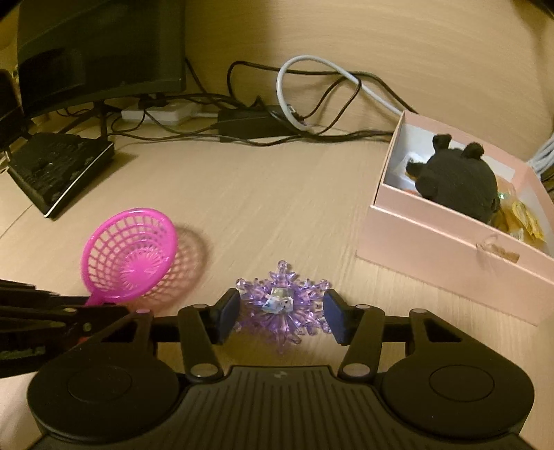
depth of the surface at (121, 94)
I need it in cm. The camera is 28.7 cm from the surface at (121, 94).
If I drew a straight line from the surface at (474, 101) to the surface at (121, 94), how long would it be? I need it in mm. Around 500 mm, point to point.
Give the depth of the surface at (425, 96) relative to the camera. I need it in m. Maybe 0.277 m.
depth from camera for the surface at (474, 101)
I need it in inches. Looks like 9.6 in.
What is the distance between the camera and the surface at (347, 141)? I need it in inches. Estimated at 13.6 in.
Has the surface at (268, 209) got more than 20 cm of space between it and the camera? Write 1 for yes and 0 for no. 1
